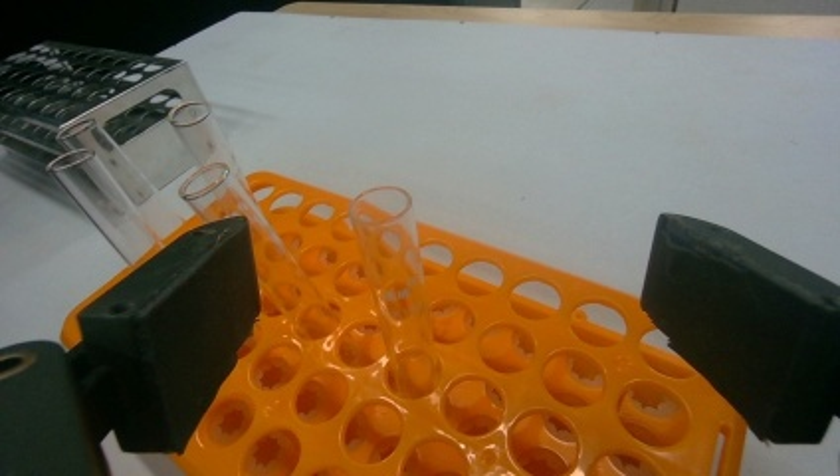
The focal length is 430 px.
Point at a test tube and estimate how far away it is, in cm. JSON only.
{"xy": [80, 171], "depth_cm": 14.4}
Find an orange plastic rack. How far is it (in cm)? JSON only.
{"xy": [563, 399], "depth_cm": 13.6}
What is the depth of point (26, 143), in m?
0.361
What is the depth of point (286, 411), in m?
0.141
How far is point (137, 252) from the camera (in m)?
0.166
